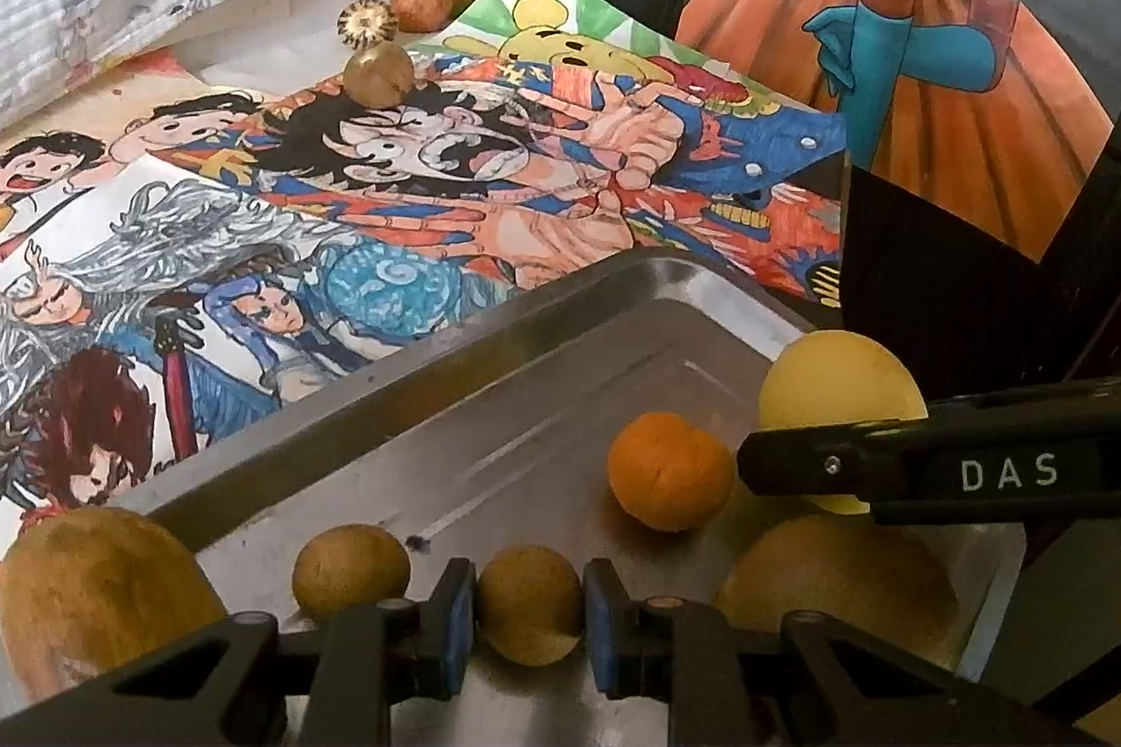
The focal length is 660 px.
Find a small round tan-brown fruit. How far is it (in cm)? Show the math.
Position in the image: (530, 591)
Edges: (529, 545), (529, 666)
Size in the image = 666 - 545 = 121 px
Physical size ≈ 2.8 cm
Distance from the camera = focal length × physical size / size in the image = 660 × 2.8 / 121 = 15.3 cm
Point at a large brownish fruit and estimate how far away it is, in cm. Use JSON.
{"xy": [859, 571], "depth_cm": 13.9}
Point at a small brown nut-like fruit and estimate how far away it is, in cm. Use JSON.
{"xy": [378, 77], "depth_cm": 37.0}
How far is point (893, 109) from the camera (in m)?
0.677
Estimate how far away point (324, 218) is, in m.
0.283
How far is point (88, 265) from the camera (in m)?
0.237
